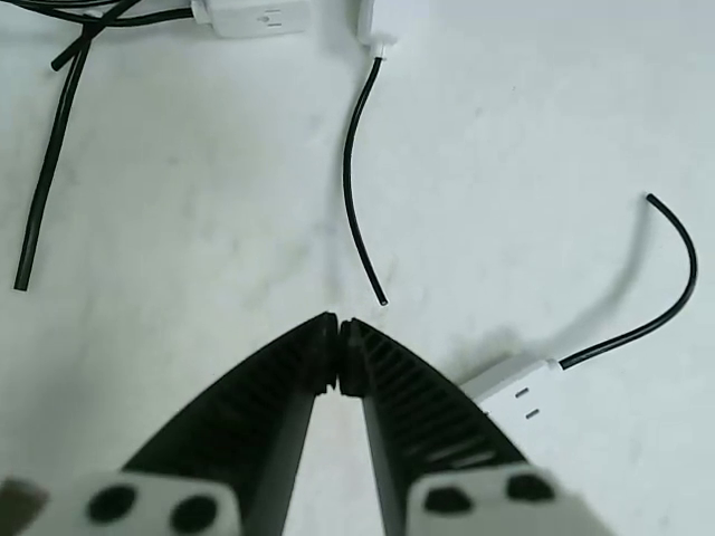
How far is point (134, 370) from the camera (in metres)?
0.258

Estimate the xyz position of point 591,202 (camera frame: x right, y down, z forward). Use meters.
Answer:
(0.129, -0.031, 0.274)

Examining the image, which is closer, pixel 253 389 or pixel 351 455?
pixel 253 389

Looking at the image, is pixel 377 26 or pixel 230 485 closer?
pixel 230 485

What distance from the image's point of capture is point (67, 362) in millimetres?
255

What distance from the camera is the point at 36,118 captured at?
27.5 centimetres

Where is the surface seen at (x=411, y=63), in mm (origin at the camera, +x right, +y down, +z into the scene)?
(33, -109, 280)

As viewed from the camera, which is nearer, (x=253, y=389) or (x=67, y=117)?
(x=253, y=389)

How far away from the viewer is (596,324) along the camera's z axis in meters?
0.268

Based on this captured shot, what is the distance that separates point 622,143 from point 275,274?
0.665 ft

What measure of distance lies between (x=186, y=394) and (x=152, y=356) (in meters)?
0.026

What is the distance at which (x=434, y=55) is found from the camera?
0.919ft

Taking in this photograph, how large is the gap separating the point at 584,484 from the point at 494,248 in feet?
0.417

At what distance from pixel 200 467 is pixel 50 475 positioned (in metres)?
0.221

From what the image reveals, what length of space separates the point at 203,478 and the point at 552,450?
227mm

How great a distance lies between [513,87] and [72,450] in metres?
0.296

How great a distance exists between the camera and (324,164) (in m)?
0.278

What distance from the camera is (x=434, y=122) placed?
0.277 meters

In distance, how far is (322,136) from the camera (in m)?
0.279

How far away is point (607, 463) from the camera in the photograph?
0.845ft

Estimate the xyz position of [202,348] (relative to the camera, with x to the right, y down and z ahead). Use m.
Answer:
(-0.077, 0.046, 0.265)
